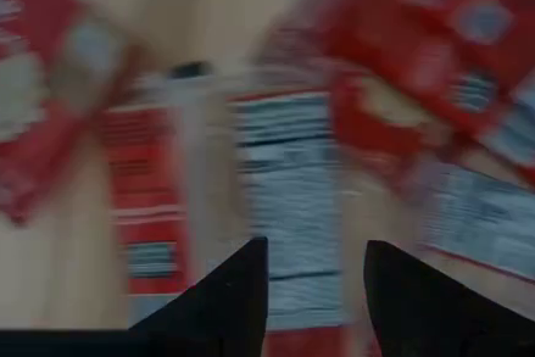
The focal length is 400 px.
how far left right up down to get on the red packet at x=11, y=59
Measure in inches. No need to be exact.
5 inches to the left / 2 inches up
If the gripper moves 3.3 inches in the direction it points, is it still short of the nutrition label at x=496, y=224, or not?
No
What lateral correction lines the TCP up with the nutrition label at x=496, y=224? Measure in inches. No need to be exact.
3 inches to the right
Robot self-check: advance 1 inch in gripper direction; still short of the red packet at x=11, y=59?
Yes
